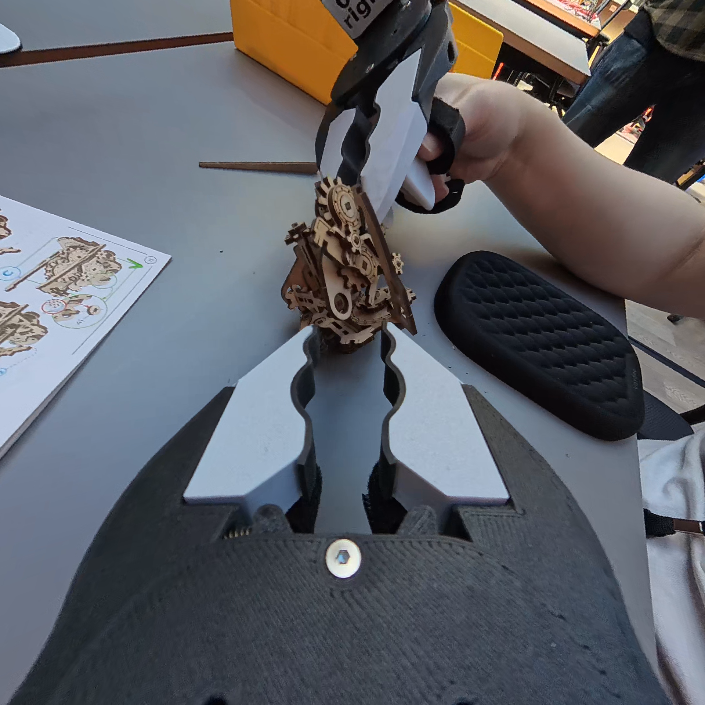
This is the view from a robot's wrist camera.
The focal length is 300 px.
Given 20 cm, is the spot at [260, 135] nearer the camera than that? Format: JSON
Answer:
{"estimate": false}
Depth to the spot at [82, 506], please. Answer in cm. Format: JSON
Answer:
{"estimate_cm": 12.0}
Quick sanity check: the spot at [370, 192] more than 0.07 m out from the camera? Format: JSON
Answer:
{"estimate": true}
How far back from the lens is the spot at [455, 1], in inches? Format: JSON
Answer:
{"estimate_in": 43.4}
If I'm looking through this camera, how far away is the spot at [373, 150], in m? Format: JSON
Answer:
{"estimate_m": 0.145}
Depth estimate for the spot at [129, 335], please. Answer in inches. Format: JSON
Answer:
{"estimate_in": 6.3}
